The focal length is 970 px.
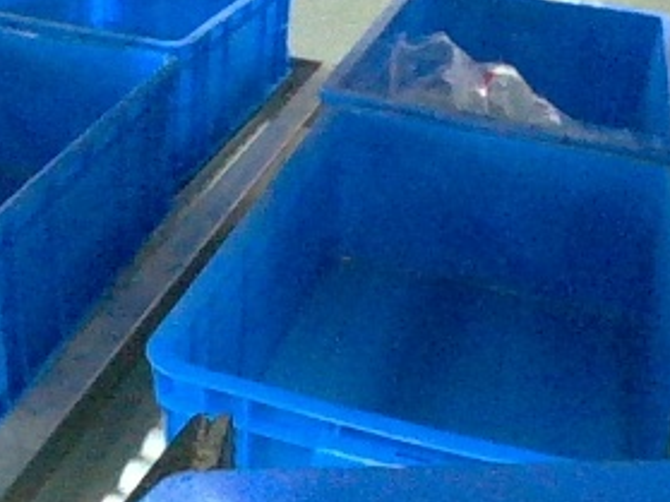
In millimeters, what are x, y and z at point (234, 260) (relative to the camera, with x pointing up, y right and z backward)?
(-7, -66, -644)

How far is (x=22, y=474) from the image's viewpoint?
0.67 meters

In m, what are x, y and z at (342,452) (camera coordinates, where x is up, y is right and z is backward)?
(-0.109, 0.004, -0.524)

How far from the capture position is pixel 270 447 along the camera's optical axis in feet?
1.82

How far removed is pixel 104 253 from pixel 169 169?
0.518 ft

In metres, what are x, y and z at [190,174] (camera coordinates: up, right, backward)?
(0.086, -0.161, -1.094)

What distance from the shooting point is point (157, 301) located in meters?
0.87

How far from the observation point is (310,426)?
20.94 inches

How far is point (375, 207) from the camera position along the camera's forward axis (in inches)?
36.11

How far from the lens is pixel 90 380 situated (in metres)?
0.75

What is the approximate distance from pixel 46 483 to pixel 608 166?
52.7 cm

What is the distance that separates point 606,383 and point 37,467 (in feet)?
1.52

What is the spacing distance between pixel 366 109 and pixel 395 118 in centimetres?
2.9

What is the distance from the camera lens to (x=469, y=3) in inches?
50.49

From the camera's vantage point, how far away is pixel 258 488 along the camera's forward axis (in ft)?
0.23

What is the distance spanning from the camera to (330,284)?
2.987 feet

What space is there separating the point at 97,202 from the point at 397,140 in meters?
0.27
